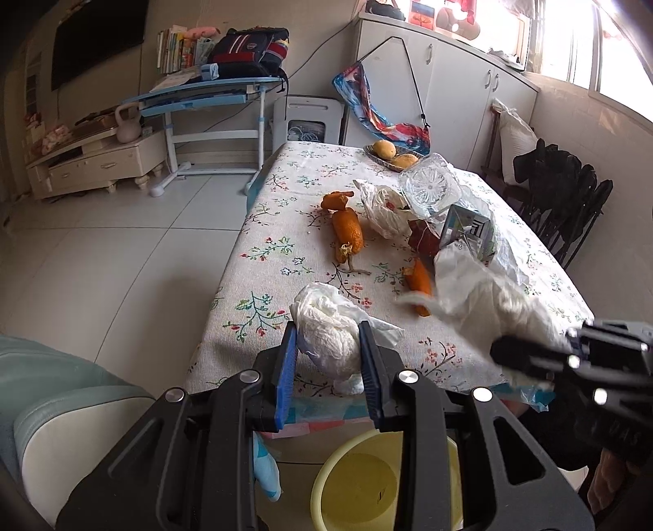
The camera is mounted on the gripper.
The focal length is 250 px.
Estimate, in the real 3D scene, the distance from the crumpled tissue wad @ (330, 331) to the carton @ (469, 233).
16.7 cm.
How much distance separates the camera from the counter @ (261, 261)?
22.3 cm.
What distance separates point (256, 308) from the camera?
18.3 cm.
